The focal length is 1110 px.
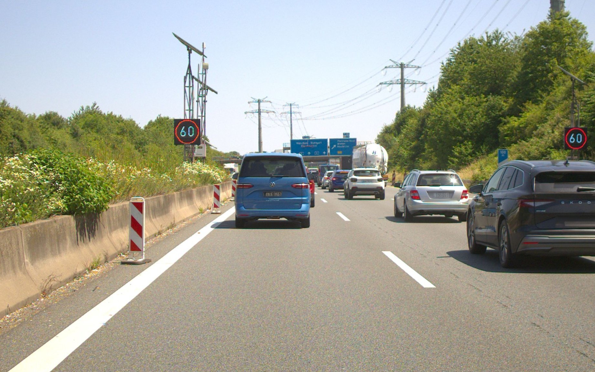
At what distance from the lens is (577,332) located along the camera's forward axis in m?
10.2

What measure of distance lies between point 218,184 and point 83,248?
28108mm

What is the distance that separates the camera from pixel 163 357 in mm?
8848

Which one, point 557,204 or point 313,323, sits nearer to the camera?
point 313,323

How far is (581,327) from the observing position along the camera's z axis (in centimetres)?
1058

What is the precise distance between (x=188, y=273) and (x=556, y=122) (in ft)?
203

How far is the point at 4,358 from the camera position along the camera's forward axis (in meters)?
8.68

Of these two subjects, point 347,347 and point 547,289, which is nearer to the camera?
point 347,347

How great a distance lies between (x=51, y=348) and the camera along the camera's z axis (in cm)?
916

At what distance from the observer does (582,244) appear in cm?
1530

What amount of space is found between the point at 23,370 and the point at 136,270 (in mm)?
7799

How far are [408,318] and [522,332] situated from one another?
137cm

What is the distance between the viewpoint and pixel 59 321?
35.5 ft

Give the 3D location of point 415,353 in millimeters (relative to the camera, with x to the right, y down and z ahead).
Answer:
(965, 1356, 9061)

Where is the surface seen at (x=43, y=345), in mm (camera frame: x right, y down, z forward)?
(-2128, 1331, 9283)

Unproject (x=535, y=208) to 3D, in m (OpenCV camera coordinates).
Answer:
(3.36, 0.31, 15.62)

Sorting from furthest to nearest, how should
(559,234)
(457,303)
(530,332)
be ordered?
(559,234) > (457,303) > (530,332)

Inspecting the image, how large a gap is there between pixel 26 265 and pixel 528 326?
5.46 meters

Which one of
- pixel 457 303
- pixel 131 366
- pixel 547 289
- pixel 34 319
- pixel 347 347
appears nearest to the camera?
pixel 131 366

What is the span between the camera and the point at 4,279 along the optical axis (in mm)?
11198

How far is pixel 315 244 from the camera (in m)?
21.5

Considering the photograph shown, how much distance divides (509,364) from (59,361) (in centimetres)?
352

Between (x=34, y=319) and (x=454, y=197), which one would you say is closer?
(x=34, y=319)
